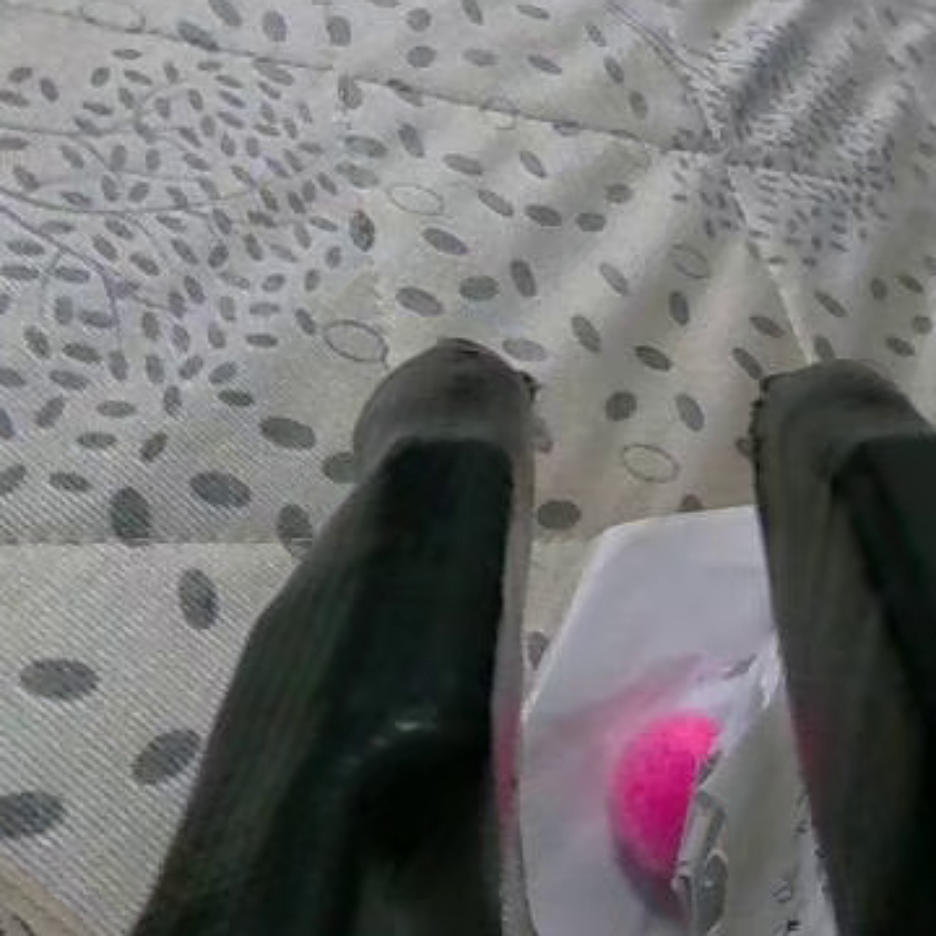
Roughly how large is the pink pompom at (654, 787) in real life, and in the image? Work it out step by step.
True span: about 2.2 cm
Opposite edges: (630, 862), (678, 714)
Span in pixels = sqrt((678 - 630)^2 + (862 - 714)^2) = 156 px
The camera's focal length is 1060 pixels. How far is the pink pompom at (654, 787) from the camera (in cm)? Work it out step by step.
Depth = focal length * true span / span in pixels = 1060 * 2.2 / 156 = 14.9 cm
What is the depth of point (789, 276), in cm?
25.3
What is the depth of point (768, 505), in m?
0.10
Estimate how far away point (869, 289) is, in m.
0.27
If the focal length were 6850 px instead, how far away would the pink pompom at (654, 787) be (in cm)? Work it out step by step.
Depth = focal length * true span / span in pixels = 6850 * 2.2 / 156 = 96.6 cm
